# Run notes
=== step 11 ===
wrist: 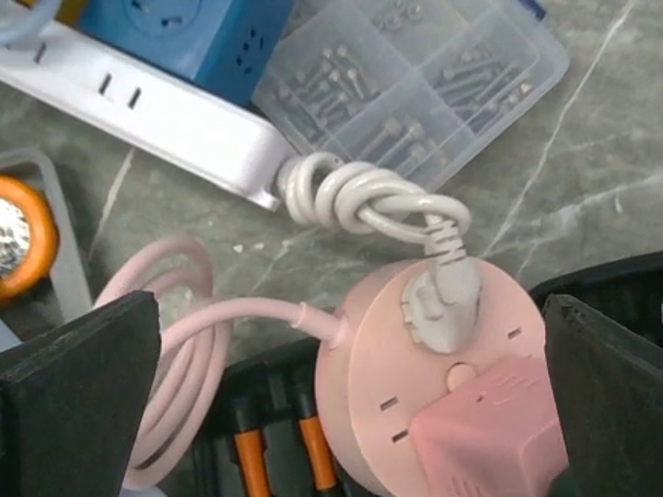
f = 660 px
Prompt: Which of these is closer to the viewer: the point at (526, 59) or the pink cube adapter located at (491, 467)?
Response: The pink cube adapter located at (491, 467)

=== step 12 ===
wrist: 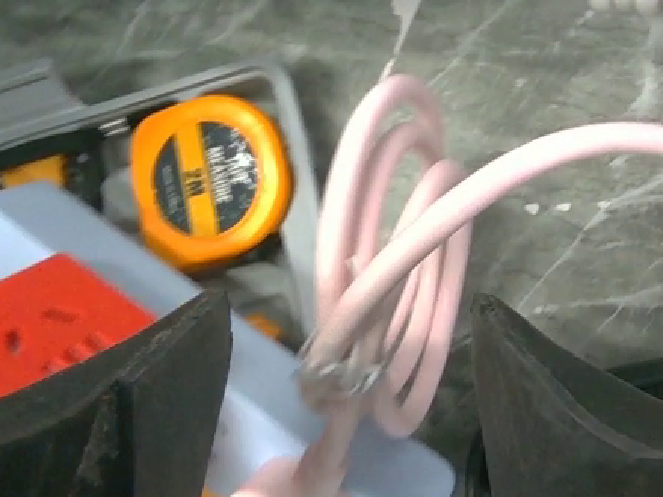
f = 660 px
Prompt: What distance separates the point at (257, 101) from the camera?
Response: 24.3 cm

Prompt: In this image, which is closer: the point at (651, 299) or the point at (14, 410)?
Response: The point at (14, 410)

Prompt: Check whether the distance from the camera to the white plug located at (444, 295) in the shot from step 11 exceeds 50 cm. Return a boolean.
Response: False

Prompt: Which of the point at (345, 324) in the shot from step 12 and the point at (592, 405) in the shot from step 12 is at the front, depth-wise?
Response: The point at (592, 405) in the shot from step 12

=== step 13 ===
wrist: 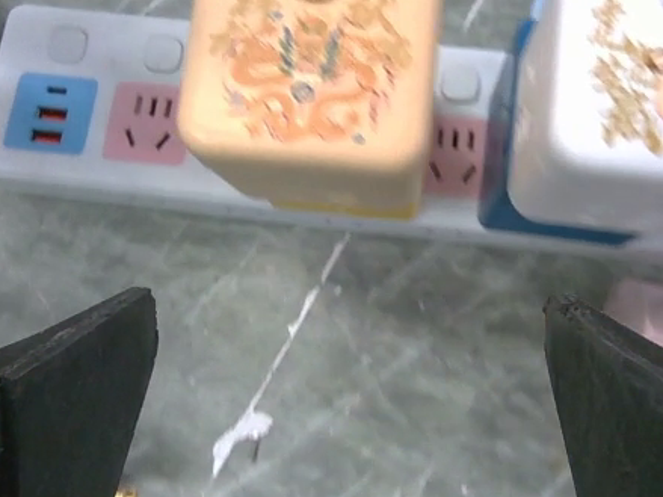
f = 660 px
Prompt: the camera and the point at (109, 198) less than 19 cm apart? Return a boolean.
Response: False

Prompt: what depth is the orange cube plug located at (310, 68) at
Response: 14.3 cm

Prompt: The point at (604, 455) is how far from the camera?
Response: 10.7 cm

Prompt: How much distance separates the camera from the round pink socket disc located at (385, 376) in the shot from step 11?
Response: 24.4 cm

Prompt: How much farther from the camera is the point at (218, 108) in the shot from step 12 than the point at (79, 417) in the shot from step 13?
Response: 11.6 cm

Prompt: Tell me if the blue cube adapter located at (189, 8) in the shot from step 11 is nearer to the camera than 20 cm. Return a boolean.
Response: False

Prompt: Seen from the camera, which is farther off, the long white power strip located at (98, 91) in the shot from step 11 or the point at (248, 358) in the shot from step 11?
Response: The point at (248, 358) in the shot from step 11

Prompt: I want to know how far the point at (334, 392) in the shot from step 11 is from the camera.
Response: 24.6 cm

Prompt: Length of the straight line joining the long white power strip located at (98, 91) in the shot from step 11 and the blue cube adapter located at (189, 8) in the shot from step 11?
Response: 4.7 cm

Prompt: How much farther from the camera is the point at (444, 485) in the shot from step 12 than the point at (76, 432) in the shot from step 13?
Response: 7.4 cm

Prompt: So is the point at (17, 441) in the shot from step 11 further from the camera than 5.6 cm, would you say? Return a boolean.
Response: True

